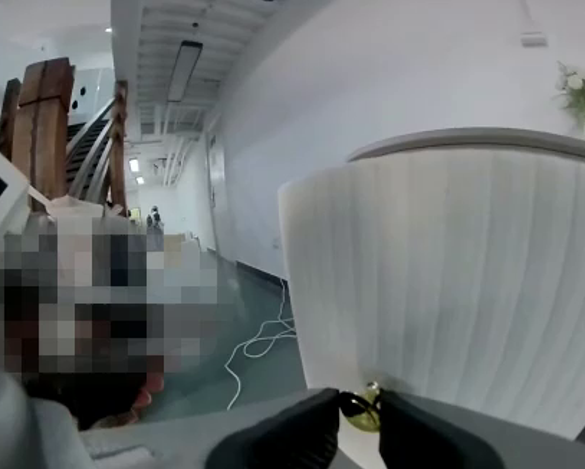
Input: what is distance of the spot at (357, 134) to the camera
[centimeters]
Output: 106.7
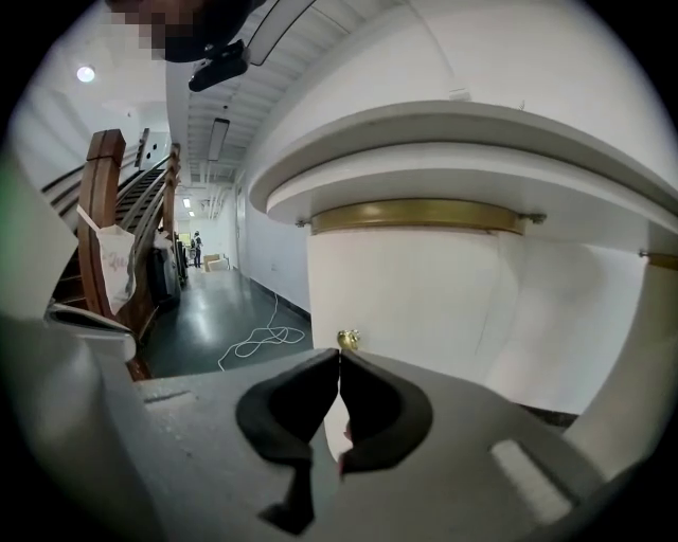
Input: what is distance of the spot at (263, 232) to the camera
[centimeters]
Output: 186.3
